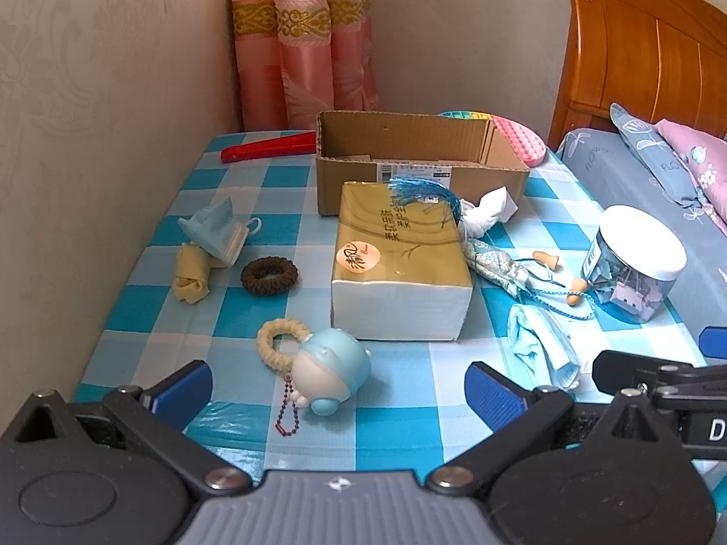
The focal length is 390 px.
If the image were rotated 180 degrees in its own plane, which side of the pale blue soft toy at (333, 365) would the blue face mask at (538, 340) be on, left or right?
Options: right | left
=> left
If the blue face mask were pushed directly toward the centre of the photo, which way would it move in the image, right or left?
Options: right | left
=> left
